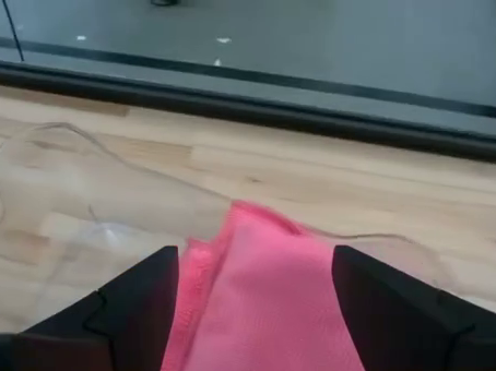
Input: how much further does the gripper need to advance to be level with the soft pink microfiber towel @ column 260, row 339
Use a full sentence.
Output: Along the tool axis, the soft pink microfiber towel @ column 260, row 339 sits beyond the tool tip by 22 mm.
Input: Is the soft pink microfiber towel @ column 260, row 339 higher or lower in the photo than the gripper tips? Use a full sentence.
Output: The soft pink microfiber towel @ column 260, row 339 is lower in the photo.
